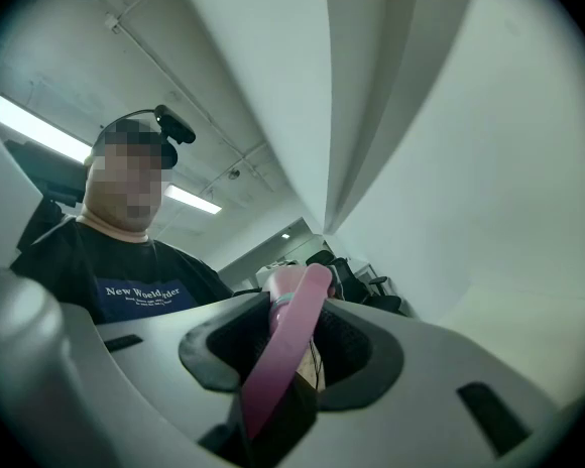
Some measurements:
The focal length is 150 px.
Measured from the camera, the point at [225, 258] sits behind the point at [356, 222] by 8.5 feet.
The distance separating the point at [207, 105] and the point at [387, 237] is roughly 7.3 feet.
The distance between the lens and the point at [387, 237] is 3.0 feet.
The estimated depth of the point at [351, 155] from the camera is 2.2 feet.
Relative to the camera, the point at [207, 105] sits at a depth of 4.1 feet.
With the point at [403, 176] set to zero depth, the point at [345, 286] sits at 3.7 feet.
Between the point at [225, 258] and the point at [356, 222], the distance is 11.9 feet.
